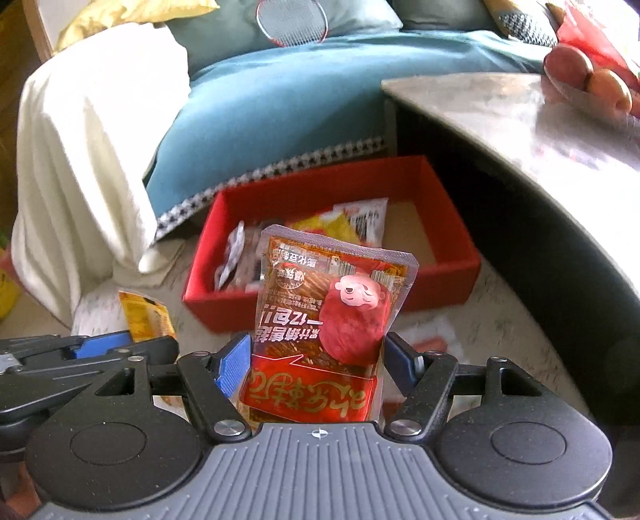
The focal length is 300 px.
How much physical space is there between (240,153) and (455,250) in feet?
0.955

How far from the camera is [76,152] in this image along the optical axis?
25.3 cm

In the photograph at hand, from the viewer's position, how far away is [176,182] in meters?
0.356

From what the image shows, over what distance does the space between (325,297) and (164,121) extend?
1.507 ft

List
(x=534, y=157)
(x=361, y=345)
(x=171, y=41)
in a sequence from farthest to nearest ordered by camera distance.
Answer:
(x=171, y=41) > (x=534, y=157) > (x=361, y=345)

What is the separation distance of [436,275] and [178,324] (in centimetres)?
30.0

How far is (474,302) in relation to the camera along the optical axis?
292 millimetres

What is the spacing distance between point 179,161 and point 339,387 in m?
0.358

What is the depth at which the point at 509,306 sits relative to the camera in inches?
11.04

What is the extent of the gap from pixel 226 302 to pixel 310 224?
13.5cm

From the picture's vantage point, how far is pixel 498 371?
0.075m

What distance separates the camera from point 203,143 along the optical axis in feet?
1.145

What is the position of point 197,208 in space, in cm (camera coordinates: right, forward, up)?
(-17.4, 39.0, 8.8)

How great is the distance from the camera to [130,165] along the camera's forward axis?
0.302 m

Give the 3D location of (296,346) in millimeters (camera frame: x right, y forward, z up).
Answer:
(-11, 132, -34)

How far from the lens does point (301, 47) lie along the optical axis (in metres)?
0.619

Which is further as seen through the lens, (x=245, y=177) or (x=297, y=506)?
(x=245, y=177)

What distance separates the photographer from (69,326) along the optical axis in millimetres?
441

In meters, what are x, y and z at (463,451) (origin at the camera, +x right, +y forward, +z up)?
(0.029, 0.046, -0.036)

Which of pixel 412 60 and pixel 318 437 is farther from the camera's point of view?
pixel 412 60

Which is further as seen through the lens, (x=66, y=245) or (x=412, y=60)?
(x=412, y=60)

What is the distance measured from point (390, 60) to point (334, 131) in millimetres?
188

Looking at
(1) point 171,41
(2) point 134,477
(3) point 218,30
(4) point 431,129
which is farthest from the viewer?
(3) point 218,30
